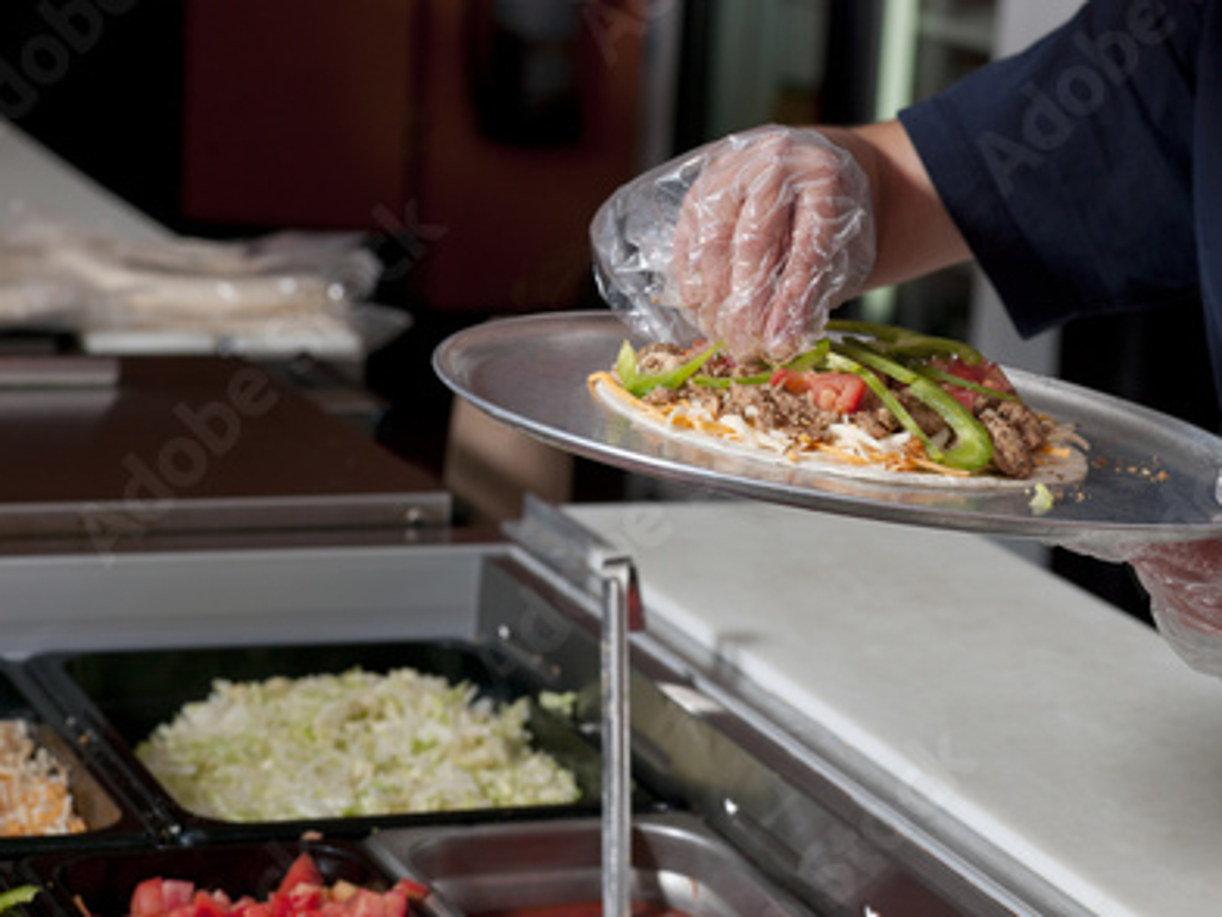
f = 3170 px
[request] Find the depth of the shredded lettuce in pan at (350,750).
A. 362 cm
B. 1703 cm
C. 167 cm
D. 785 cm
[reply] C. 167 cm
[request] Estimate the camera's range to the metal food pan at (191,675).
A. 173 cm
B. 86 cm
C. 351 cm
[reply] A. 173 cm
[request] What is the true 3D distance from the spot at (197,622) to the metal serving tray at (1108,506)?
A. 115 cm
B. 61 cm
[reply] B. 61 cm
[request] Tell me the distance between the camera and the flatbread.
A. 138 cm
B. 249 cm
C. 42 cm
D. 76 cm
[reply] A. 138 cm
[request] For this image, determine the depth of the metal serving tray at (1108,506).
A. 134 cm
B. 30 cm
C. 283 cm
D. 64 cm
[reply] A. 134 cm
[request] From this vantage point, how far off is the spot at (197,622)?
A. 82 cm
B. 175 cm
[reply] B. 175 cm
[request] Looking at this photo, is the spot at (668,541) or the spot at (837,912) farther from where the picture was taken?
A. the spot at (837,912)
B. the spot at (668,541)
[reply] B. the spot at (668,541)
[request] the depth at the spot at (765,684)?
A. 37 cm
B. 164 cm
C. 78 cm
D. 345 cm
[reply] B. 164 cm
